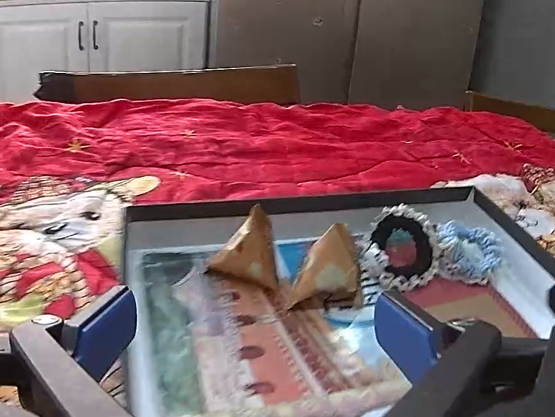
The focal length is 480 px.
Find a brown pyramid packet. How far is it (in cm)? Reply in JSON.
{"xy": [246, 257], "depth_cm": 32.1}
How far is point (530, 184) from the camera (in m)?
0.517
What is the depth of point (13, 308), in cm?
29.5
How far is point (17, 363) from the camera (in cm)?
8.2
